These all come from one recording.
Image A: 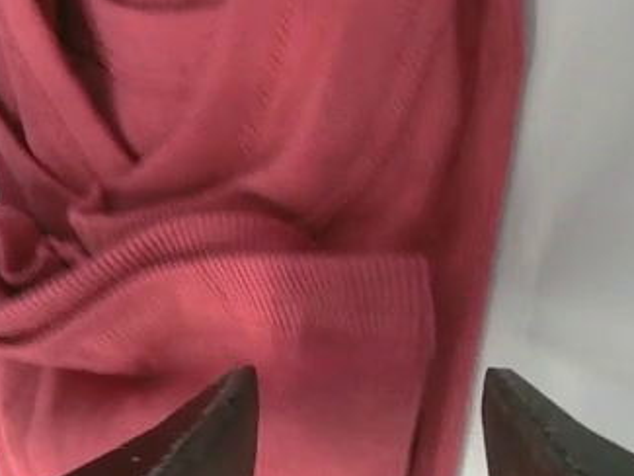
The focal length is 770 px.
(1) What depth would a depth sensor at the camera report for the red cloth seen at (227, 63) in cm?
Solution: About 18.2 cm.
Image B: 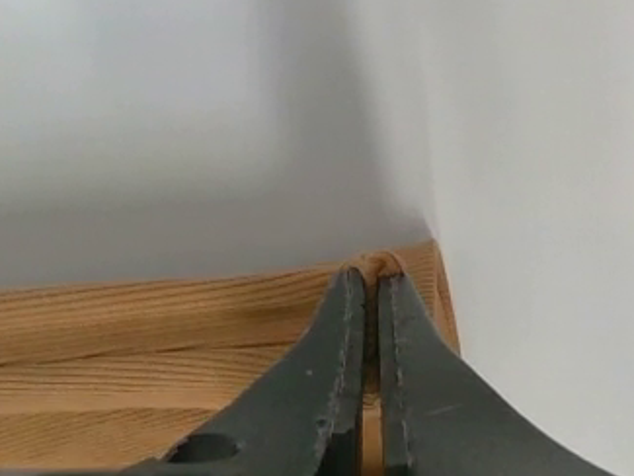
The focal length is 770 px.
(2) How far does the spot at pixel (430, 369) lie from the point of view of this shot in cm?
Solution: 9.7 cm.
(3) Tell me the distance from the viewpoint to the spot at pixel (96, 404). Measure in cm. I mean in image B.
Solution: The spot at pixel (96, 404) sits about 19.5 cm away.
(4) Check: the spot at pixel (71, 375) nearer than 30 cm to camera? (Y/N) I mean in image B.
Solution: Y.
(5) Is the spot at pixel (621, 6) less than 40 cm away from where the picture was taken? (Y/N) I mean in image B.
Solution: Y.
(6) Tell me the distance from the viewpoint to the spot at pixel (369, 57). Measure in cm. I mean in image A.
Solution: It's 15.9 cm away.
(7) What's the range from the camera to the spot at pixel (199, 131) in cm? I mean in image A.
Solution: It's 19.3 cm away.
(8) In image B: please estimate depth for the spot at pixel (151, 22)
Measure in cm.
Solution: I'd say 20.8 cm.
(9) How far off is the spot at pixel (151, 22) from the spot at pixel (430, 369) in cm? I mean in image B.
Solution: Best guess: 14.4 cm.
